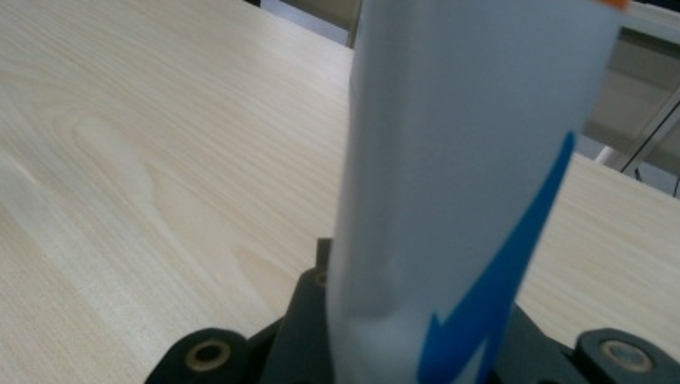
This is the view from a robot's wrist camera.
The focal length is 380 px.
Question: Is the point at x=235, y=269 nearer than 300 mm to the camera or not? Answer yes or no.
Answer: Yes.

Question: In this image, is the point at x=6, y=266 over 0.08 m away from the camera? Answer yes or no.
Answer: Yes.

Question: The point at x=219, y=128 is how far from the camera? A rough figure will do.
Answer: 28 cm.

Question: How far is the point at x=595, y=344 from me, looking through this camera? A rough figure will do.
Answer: 6 cm.

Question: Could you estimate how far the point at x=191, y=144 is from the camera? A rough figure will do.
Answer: 26 cm.

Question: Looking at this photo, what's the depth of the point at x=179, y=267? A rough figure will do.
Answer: 18 cm.

